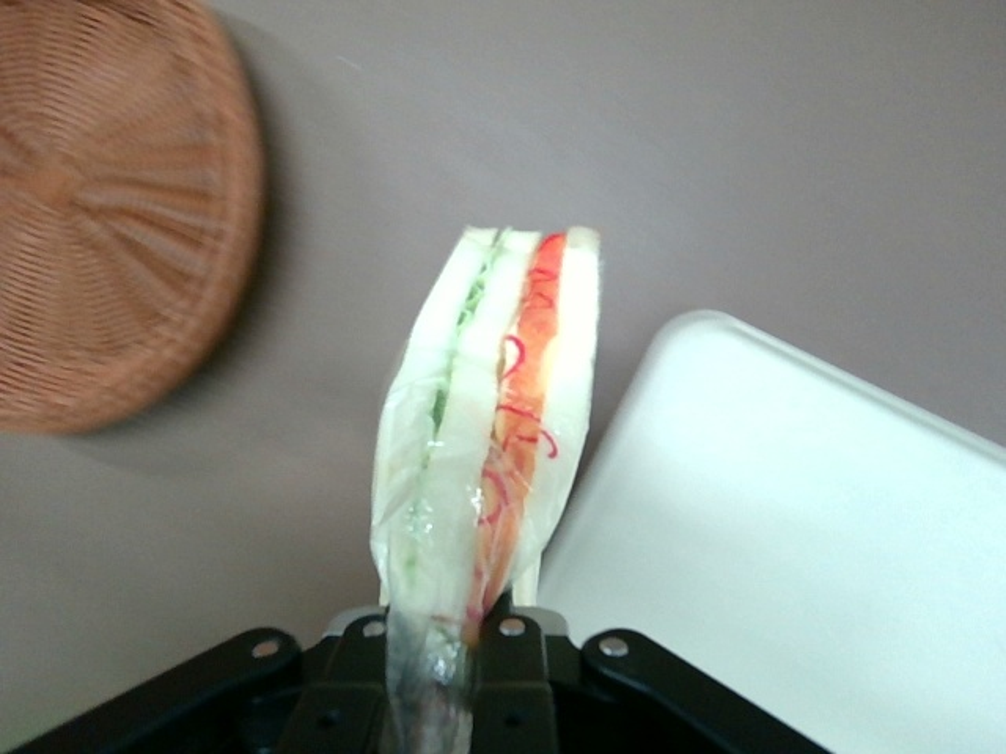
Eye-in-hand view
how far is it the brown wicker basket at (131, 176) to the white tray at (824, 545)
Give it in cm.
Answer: 48.0cm
